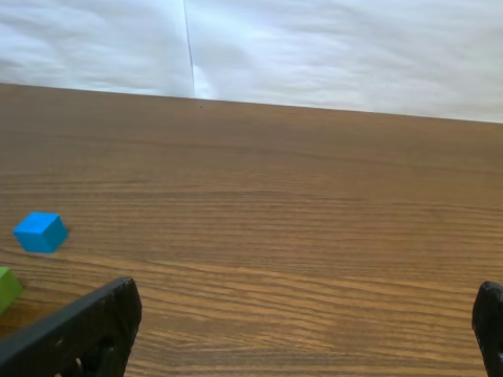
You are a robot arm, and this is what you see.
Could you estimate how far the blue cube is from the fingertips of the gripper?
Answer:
The fingertips are 31.4 centimetres from the blue cube.
